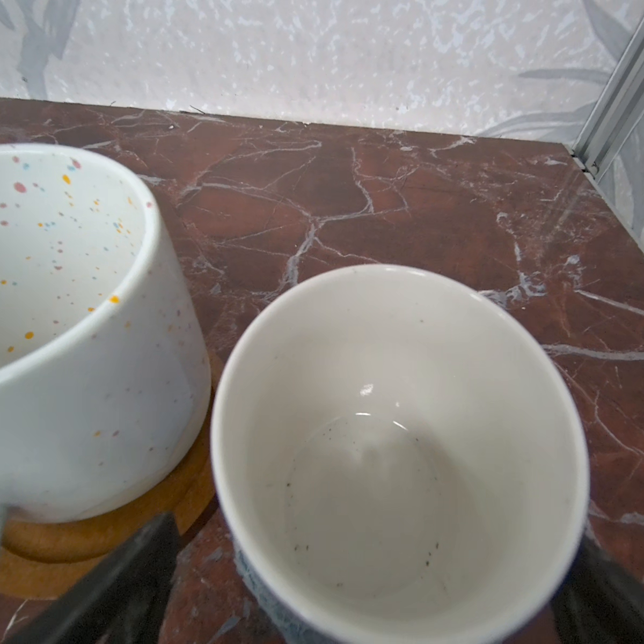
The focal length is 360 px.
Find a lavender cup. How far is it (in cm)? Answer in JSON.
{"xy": [399, 446], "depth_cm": 16.8}
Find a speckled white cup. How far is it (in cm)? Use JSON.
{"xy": [17, 312], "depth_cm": 14.3}
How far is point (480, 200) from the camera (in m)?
0.311
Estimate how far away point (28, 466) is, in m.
0.088
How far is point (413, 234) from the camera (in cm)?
27.5
